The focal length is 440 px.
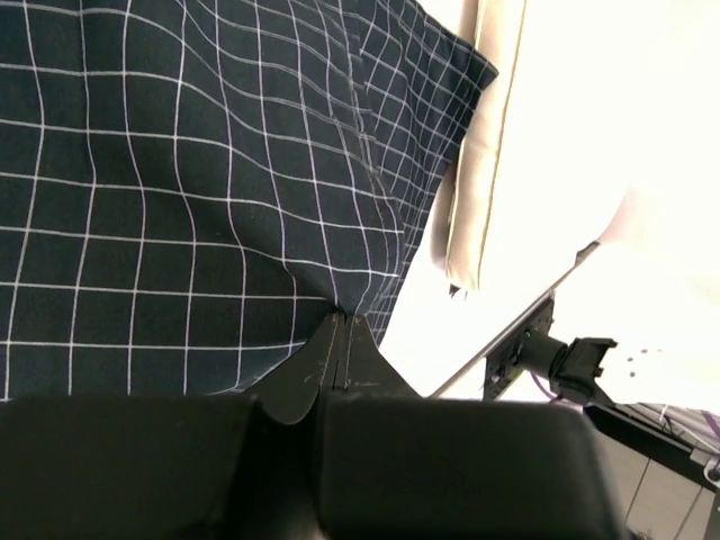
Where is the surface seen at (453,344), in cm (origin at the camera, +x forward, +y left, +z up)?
(53.9, -11.4, -8.6)

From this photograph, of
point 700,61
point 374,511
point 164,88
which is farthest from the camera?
point 700,61

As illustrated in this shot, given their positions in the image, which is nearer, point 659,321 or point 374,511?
point 374,511

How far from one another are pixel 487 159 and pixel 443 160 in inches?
1.52

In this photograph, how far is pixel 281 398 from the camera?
0.250ft

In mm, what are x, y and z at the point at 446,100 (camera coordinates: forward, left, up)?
(370, -72, 146)

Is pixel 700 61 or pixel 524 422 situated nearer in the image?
pixel 524 422

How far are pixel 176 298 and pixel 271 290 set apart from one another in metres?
0.042

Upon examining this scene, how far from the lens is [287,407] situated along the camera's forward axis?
7.0cm

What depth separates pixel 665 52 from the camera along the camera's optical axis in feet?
2.059

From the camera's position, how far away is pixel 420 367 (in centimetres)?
49.7

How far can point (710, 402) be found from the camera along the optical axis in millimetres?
458

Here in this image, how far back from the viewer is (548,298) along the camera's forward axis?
0.713 metres

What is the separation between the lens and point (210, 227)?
0.644 ft

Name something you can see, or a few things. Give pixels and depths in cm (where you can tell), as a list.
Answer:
- pillowcase (204, 190)
- pillow (484, 169): 39.4 cm

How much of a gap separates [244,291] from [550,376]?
55.7 centimetres

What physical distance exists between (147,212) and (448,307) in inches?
14.44

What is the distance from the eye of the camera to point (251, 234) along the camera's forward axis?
0.199m
